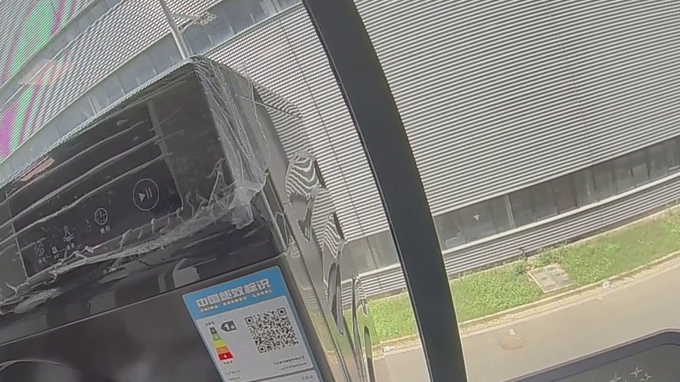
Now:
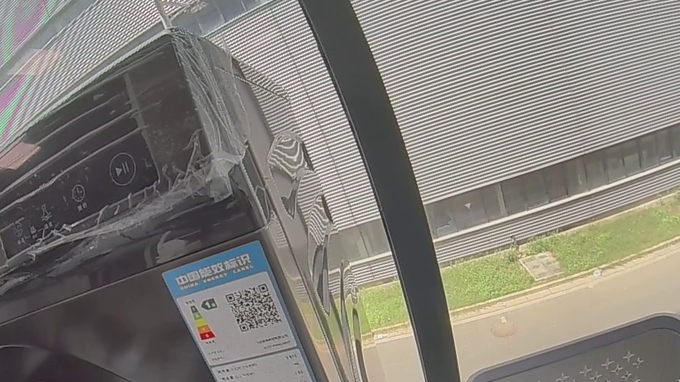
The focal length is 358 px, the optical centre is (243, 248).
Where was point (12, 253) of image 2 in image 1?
[33, 271]
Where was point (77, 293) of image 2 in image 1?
[96, 312]
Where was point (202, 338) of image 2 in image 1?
[221, 358]
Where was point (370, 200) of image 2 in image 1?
[378, 211]
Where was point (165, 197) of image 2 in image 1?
[188, 223]
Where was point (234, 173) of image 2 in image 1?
[256, 201]
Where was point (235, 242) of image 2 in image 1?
[256, 267]
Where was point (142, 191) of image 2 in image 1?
[165, 216]
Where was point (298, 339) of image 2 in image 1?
[314, 359]
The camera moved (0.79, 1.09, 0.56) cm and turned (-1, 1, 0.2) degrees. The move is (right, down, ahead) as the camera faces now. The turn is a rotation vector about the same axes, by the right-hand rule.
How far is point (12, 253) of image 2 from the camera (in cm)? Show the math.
In image 1: (33, 271)
Lens distortion: too large to triangulate
Depth: about 24.7 cm
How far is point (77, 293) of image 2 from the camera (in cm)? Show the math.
In image 1: (96, 312)
Lens distortion: too large to triangulate
Depth: about 25.2 cm
